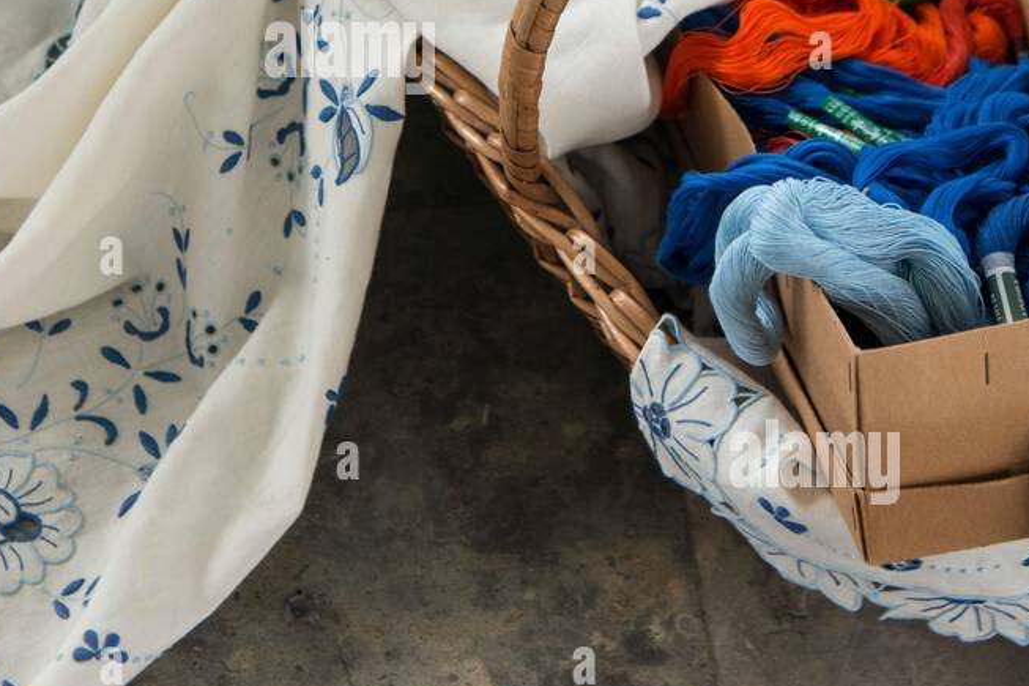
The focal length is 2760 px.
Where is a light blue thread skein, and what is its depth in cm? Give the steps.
Pixel: (840, 260)
Edges: (716, 253), (977, 281)
Size in pixels = √((977 − 716)² + (281 − 253)²) = 262 px
Physical size ≈ 10.6 cm
Depth = focal length × physical size ÷ size in pixels = 2760 × 10.6 ÷ 262 = 111.7 cm
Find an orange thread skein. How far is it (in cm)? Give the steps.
Pixel: (843, 27)
Edges: (672, 52), (1025, 19)
Size in pixels = √((1025 − 672)² + (52 − 19)²) = 355 px
Physical size ≈ 16.1 cm
Depth = focal length × physical size ÷ size in pixels = 2760 × 16.1 ÷ 355 = 125.2 cm
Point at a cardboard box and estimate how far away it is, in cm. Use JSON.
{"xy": [1004, 382], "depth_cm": 108.3}
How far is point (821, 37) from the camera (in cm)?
124.1
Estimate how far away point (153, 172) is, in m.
1.333
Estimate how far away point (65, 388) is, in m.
1.321
